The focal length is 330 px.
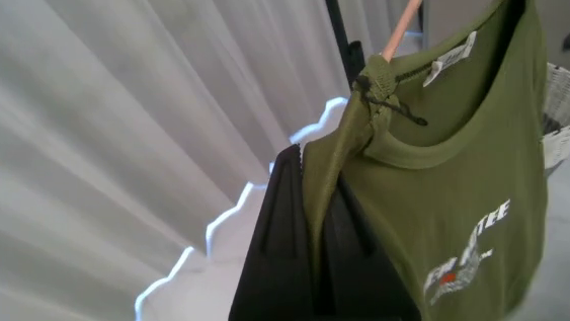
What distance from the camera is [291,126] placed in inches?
61.58

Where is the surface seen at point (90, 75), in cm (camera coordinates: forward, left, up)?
(91.4, 55.4, 24.2)

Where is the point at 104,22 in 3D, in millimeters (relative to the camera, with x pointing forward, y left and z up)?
(884, 496, 379)

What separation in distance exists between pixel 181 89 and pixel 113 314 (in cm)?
91.4

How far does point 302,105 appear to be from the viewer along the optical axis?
154.0 cm

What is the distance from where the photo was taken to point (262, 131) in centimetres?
139.8

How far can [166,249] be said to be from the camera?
1365mm

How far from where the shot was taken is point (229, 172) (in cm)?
142.8

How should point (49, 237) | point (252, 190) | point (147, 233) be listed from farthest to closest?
point (252, 190) > point (147, 233) > point (49, 237)

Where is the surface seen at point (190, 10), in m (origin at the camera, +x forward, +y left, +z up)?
(1.014, 0.293, 0.466)

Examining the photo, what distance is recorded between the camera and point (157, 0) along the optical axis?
94.2cm

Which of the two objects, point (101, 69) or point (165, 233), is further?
point (165, 233)

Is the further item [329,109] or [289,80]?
[329,109]

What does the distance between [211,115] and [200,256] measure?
628mm

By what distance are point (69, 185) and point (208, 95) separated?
533 mm

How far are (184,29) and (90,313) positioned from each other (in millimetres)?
1066

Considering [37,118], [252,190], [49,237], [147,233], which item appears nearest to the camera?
[37,118]

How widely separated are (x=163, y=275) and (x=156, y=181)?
1.536 ft

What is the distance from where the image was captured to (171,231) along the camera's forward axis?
1.294 meters

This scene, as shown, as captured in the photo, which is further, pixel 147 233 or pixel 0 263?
pixel 147 233

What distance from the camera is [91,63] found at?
902 mm

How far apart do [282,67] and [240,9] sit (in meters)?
0.307

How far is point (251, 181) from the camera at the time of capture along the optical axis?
1.523 meters
